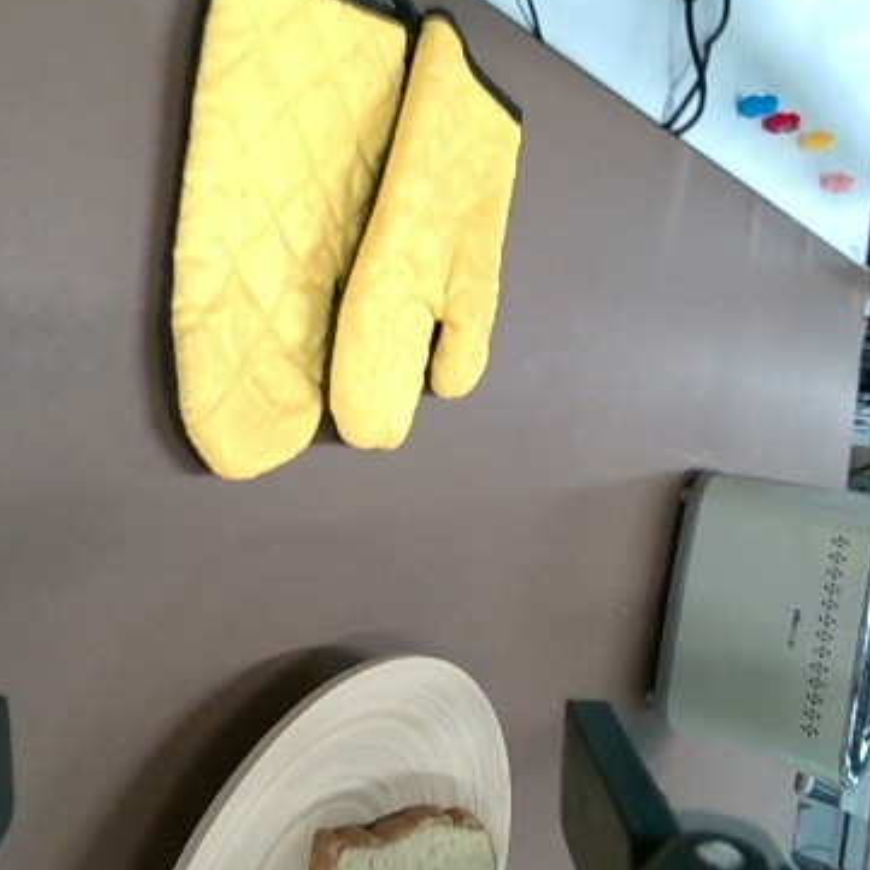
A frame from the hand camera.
> If the end effector travels 50 centimeters straight along where it's pointed, does it stop short of the plate at pixel 338,801?
No.
> Tell me the sideways distance I'd have to cover to line up with the plate at pixel 338,801.
Should be 0.6 centimeters right.
> In the gripper's frame of reference, is the plate at pixel 338,801 up or down from the jaws' axis, and how much?
Around 18.4 centimeters down, I think.
